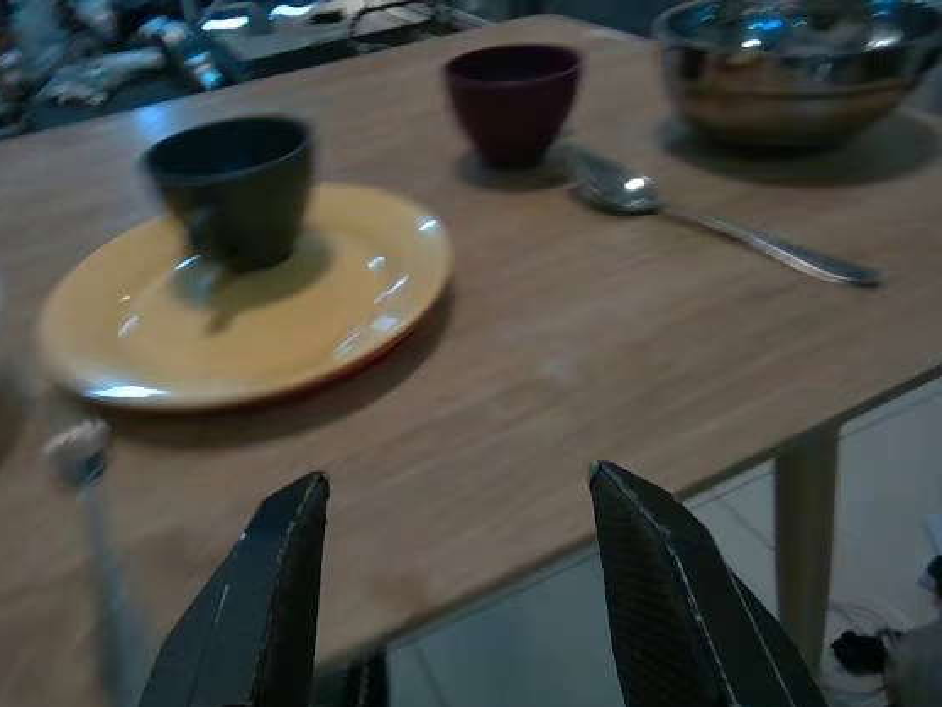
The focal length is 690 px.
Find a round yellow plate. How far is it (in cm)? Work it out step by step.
Pixel: (244, 295)
Edges: (37, 347), (452, 257)
Size in pixels = sqrt((452 - 37)**2 + (347 - 257)**2) = 425 px
Real size ~ 20.2 cm
Depth = focal length * real size / size in pixels = 690 * 20.2 / 425 = 32.8 cm
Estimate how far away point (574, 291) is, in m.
0.336
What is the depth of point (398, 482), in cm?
25.1
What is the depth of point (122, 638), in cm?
21.0
